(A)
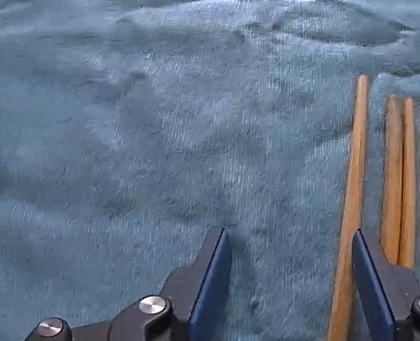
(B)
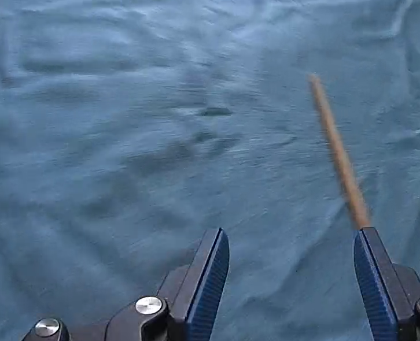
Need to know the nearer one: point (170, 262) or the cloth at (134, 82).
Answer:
point (170, 262)
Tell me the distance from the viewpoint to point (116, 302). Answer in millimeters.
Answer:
174
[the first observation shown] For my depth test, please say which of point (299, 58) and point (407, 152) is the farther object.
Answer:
point (299, 58)
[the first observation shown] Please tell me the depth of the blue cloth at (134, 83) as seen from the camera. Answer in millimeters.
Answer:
163
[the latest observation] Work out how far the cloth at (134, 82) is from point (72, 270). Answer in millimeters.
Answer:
135
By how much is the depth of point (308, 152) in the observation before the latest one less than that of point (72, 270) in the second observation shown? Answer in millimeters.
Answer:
38
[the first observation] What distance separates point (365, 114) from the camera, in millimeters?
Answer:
150
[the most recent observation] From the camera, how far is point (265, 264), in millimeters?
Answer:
181
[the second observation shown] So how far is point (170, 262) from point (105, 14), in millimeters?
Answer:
225
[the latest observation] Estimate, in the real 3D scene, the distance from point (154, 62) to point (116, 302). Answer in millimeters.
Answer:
168
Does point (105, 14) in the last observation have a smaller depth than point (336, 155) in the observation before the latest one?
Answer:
no
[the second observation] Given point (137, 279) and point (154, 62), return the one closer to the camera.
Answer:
point (137, 279)
